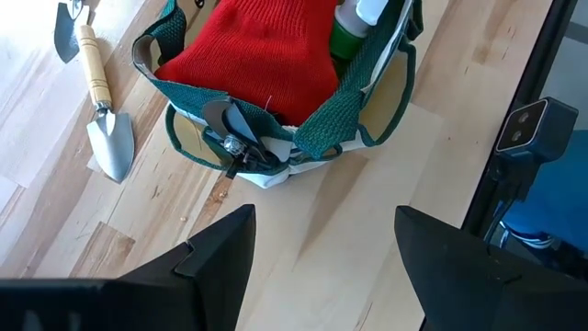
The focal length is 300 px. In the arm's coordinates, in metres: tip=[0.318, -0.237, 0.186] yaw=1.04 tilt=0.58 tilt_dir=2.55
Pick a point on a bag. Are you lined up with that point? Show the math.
Bag: pixel (332, 129)
Spot straight below the gripper: (299, 230)
Gap right in the picture ~ 0.006 m
Gap up in the picture ~ 0.041 m
Picture right, in the arm's axes = (cos(yaw), sin(yaw)) = (cos(1.04), sin(1.04)) = (0.506, 0.862)
Picture up, in the arm's axes = (-sin(yaw), cos(yaw)) = (-0.862, 0.506)
Move = gap right * picture right + gap up * picture up = 0.006 * (0.506, 0.862) + 0.041 * (-0.862, 0.506) = (-0.032, 0.026) m
Goal = tip + move = (0.318, -0.237) + (-0.032, 0.026) = (0.286, -0.211) m
Distance to move = sqrt((-0.032)**2 + 0.026**2) = 0.041 m
Lined up (within 0.02 m)? 0.041 >= 0.02, so no
